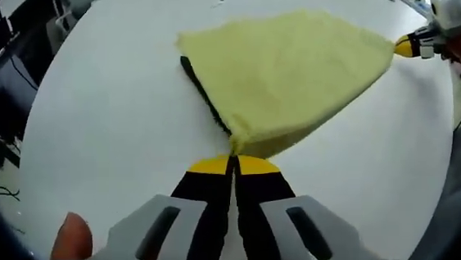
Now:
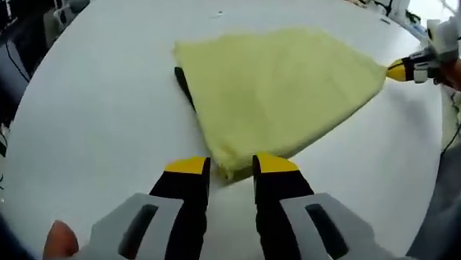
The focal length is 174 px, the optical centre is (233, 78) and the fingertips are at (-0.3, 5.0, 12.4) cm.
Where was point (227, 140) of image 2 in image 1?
[241, 116]
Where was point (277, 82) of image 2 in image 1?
[283, 64]
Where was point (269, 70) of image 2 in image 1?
[275, 53]
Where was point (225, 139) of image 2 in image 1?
[239, 114]
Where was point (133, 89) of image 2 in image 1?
[139, 84]
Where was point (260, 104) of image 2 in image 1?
[268, 87]
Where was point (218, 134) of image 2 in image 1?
[230, 110]
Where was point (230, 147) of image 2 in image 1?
[245, 122]
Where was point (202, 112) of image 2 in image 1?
[213, 95]
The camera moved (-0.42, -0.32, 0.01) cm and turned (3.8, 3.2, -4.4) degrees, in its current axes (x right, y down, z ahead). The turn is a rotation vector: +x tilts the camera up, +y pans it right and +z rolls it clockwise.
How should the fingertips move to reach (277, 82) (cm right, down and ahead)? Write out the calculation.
Same point in image 1: (283, 64)
Lens distortion: small
Without the rotation = (283, 64) rotated by (-3.8, -3.2, 4.4) degrees = (273, 79)
Shift in x = 273 − 277 = -4 px, too small to triangulate
Depth ≈ 21.8 cm
Right of the camera = (x − centre x) × depth ÷ focal length = (277 − 233) × 21.8 ÷ 174 = 5.5 cm
Down from the camera = (y − centre y) × depth ÷ focal length = (82 − 78) × 21.8 ÷ 174 = 0.5 cm
Offset = (right, down, depth) − fingertips = (5.5, 0.5, 21.8) − (-0.3, 5.0, 12.4) = (5.8, -4.5, 9.4) cm
Between the fingers? no
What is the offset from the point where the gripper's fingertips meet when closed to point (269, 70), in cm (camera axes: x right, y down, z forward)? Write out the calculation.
Same point in image 1: (275, 53)
Lens distortion: small
Without the rotation = (275, 53) rotated by (-3.8, -3.2, 4.4) degrees = (266, 68)
Shift in x = 266 − 269 = -3 px, too small to triangulate
Depth ≈ 23.7 cm
Right of the camera = (x − centre x) × depth ÷ focal length = (269 − 233) × 23.7 ÷ 174 = 4.9 cm
Down from the camera = (y − centre y) × depth ÷ focal length = (70 − 78) × 23.7 ÷ 174 = -1.1 cm
Offset = (right, down, depth) − fingertips = (4.9, -1.1, 23.7) − (-0.3, 5.0, 12.4) = (5.2, -6.1, 11.3) cm
Between the fingers? no
